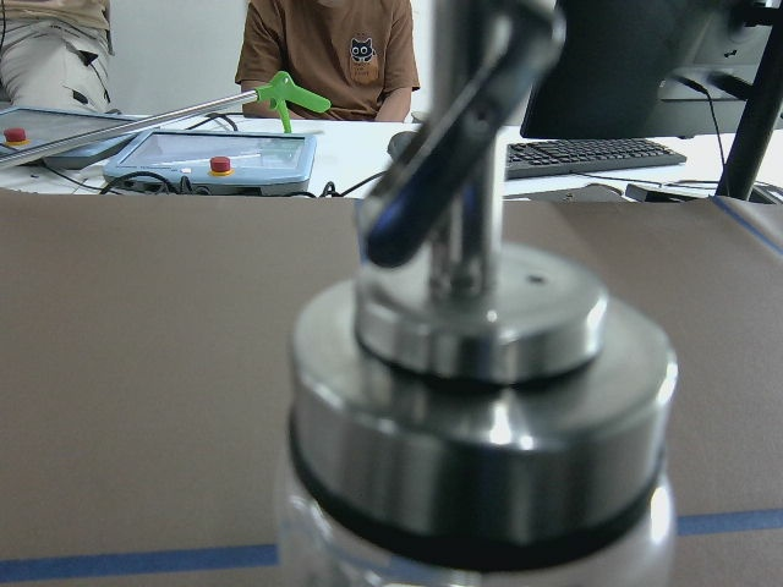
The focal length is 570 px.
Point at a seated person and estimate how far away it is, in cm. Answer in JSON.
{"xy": [330, 50], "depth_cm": 154.3}
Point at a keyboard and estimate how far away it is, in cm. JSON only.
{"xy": [598, 155], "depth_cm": 105.7}
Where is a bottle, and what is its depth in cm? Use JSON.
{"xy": [477, 451], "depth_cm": 14.6}
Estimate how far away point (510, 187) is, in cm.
93.1
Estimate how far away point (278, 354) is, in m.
0.36
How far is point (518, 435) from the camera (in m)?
0.15
